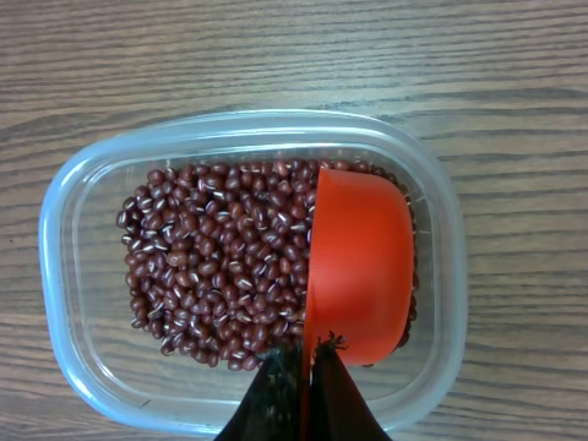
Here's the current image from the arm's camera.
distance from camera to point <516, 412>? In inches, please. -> I'd say 7.9 in.
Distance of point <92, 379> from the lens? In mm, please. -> Approximately 162 mm.
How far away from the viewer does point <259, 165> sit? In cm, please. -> Approximately 17.6 cm.
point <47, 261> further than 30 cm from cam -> no
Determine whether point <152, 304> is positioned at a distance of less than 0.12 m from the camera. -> no
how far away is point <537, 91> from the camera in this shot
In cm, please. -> I'd say 18.5 cm.
